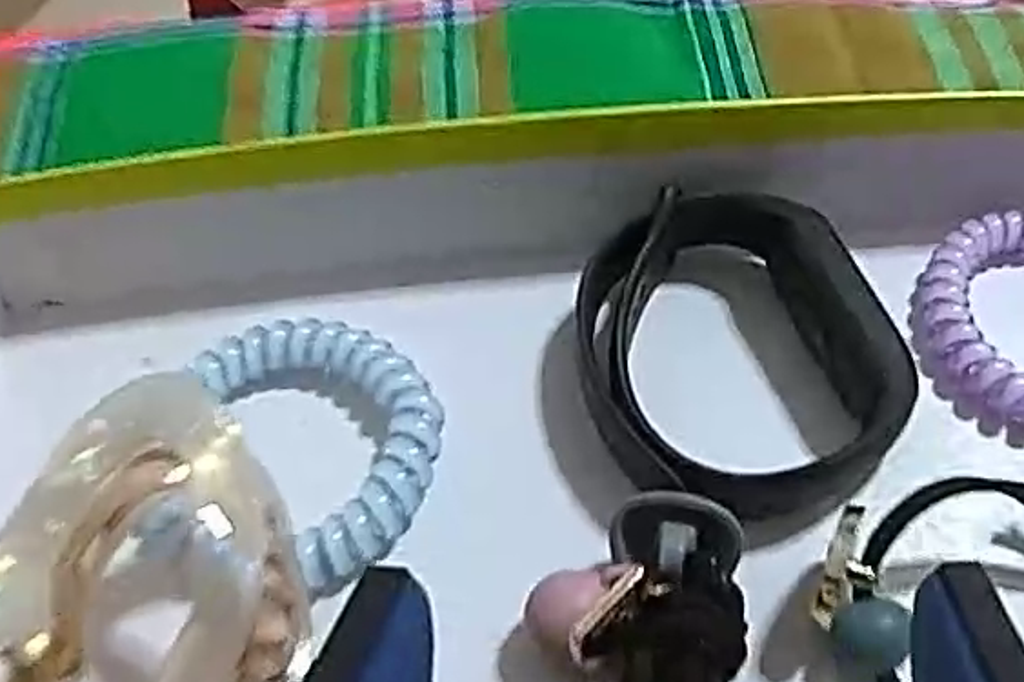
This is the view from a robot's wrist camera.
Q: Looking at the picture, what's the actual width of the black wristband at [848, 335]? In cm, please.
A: 5.6 centimeters
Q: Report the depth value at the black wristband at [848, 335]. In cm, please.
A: 19.4 centimeters
